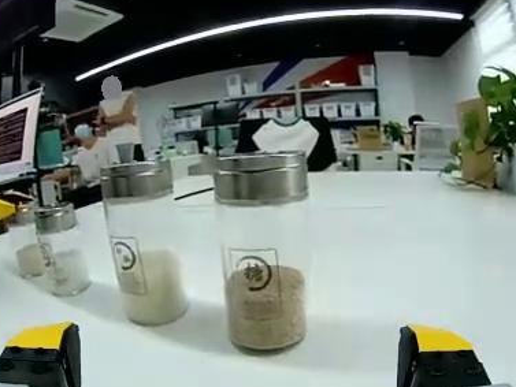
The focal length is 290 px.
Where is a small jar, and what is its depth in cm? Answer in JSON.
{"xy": [262, 189], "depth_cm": 14.0}
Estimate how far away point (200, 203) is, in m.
0.664
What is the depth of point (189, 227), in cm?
46.0
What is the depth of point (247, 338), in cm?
16.2
